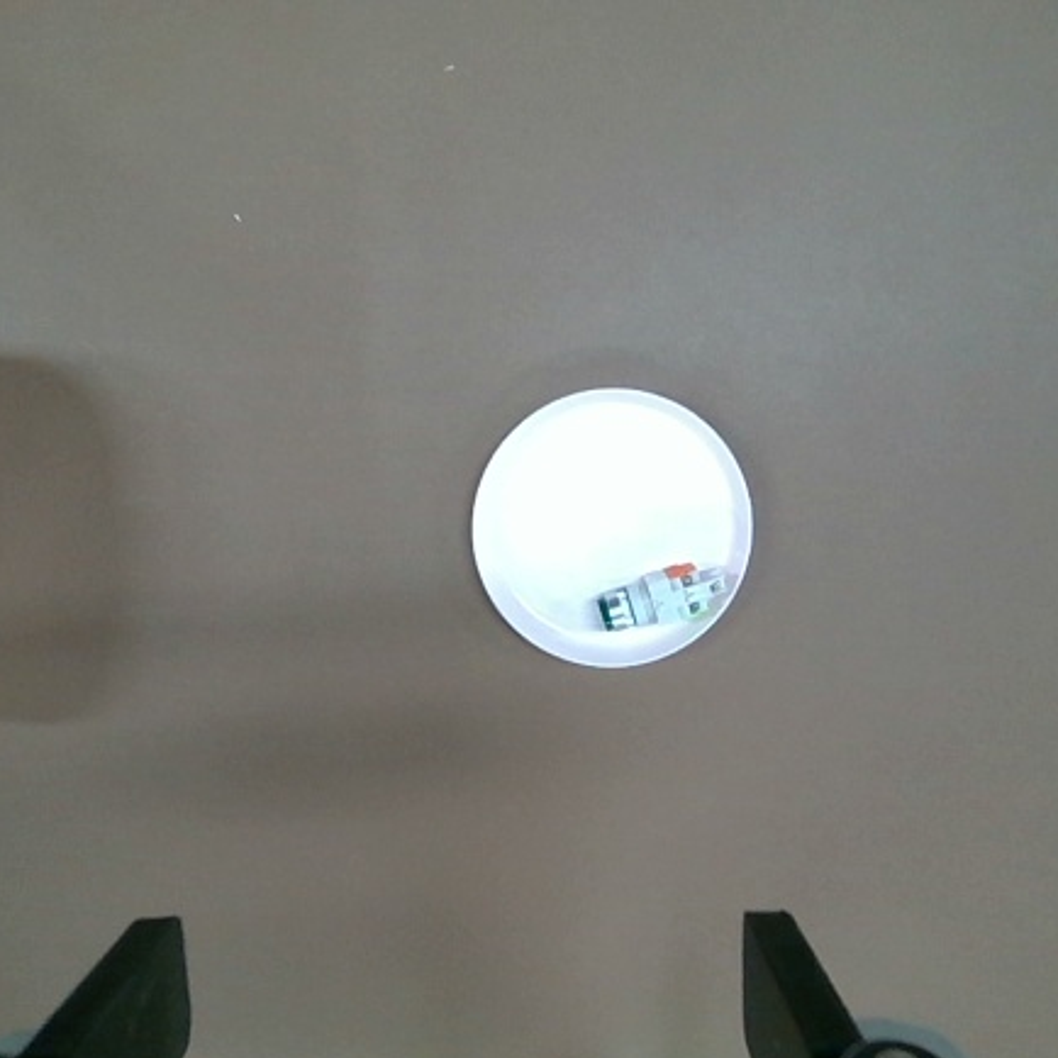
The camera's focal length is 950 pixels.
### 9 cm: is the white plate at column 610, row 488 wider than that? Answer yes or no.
Yes

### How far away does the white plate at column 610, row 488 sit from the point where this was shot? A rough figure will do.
About 63 cm

